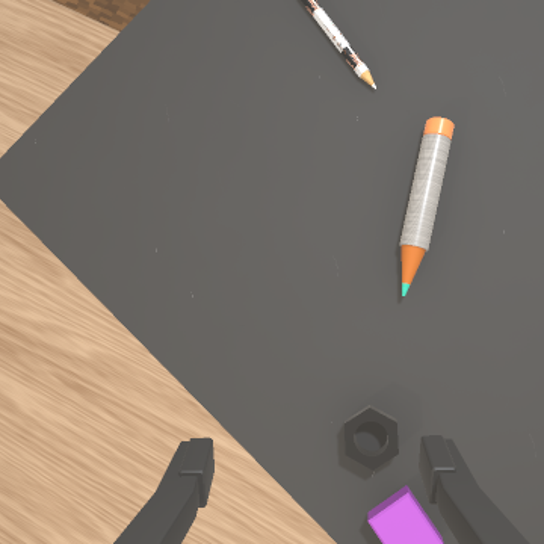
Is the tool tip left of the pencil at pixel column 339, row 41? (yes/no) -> yes
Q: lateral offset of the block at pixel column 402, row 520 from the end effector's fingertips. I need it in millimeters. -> right: 52 millimeters
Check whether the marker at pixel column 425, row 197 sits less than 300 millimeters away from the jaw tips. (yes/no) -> yes
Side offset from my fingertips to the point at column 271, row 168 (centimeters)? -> left: 2.7 centimeters
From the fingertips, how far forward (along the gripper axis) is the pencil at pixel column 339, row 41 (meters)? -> 0.263 meters
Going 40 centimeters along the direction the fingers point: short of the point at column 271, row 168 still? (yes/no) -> no
